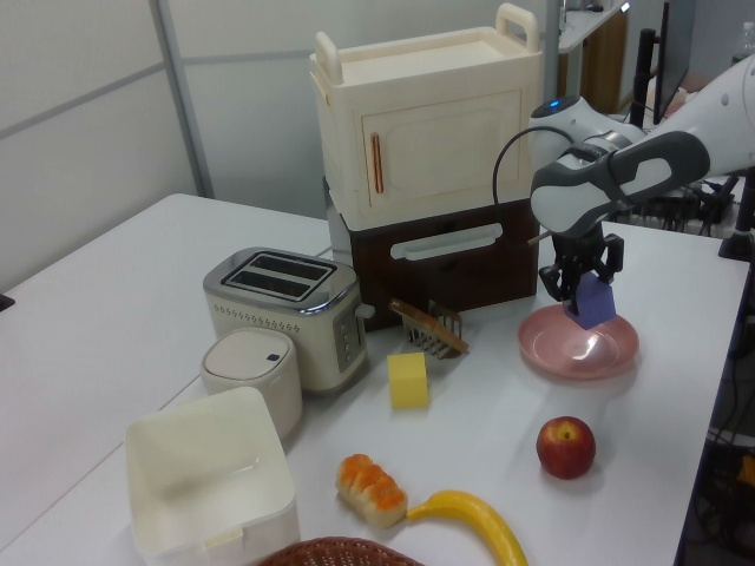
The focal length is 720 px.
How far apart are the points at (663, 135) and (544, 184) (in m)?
0.174
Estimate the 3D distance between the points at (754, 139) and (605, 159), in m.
0.162
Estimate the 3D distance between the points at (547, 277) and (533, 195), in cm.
22.0
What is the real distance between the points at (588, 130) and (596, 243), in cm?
20.0
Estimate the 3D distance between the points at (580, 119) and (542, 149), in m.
0.067
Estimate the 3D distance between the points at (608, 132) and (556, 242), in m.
0.211
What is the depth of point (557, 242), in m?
1.094
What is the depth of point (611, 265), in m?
1.155
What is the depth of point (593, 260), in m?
1.114
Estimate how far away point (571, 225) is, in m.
0.906
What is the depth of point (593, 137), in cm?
94.3
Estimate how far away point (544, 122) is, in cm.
96.9
